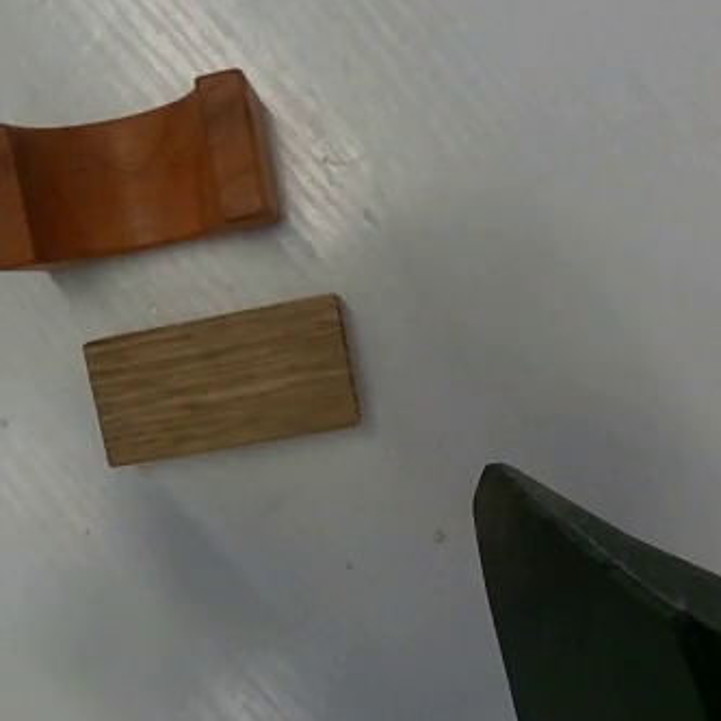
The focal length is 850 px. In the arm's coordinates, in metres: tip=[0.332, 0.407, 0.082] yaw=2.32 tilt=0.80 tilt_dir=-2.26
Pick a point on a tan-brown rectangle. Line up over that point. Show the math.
Tan-brown rectangle: pixel (250, 377)
Going straight down, the gripper lands at: (261, 444)
Gap right in the image ≈ -0.002 m
Gap up in the image ≈ 0.015 m
Image right, in the arm's axes = (cos(yaw), sin(yaw)) = (cos(2.32), sin(2.32)) = (-0.681, 0.732)
Image up, in the arm's axes = (-sin(yaw), cos(yaw)) = (-0.732, -0.681)
Move = gap right × image right + gap up × image up = -0.002 × (-0.681, 0.732) + 0.015 × (-0.732, -0.681) = (-0.010, -0.012) m
New position = tip + move = (0.332, 0.407) + (-0.010, -0.012) = (0.322, 0.395) m
Distance to move = √((-0.010)² + (-0.012)²) = 0.016 m
Lined up already (within 0.02 m)? 0.016 < 0.02, so yes
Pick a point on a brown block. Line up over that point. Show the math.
Brown block: pixel (178, 172)
Going straight down, the gripper lands at: (261, 444)
Gap right in the image ≈ -0.018 m
Gap up in the image ≈ 0.060 m
Image right, in the arm's axes = (cos(yaw), sin(yaw)) = (cos(2.32), sin(2.32)) = (-0.681, 0.732)
Image up, in the arm's axes = (-sin(yaw), cos(yaw)) = (-0.732, -0.681)
Move = gap right × image right + gap up × image up = -0.018 × (-0.681, 0.732) + 0.060 × (-0.732, -0.681) = (-0.032, -0.054) m
New position = tip + move = (0.332, 0.407) + (-0.032, -0.054) = (0.300, 0.353) m
Distance to move = √((-0.032)² + (-0.054)²) = 0.063 m
Lined up already (within 0.02 m)? 0.063 ≥ 0.02, so no
